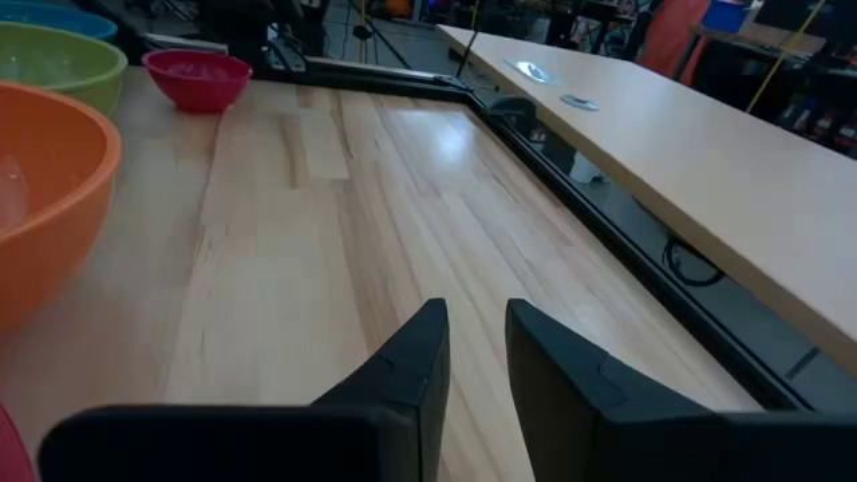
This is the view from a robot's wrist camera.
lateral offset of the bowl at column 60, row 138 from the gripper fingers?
Relative to the jaws, the side-to-side position of the bowl at column 60, row 138 is 0.238 m to the left.
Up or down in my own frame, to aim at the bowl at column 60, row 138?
In the wrist camera frame, the gripper points at the bowl at column 60, row 138 by going up.
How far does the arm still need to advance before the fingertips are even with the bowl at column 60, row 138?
Counting only the direction the gripper points, the bowl at column 60, row 138 is ahead of the jaw tips by 0.173 m.
